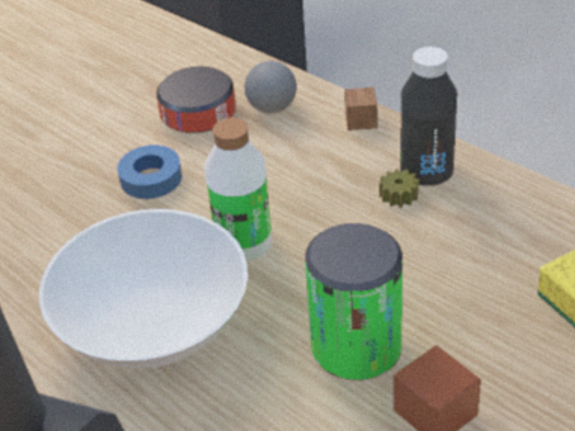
lens-to-block located at (436,395) distance - 78.3 cm
camera distance the bottle located at (429,119) minus the surface at (338,253) - 16.7 cm
the can located at (355,300) depth estimate - 78.7 cm
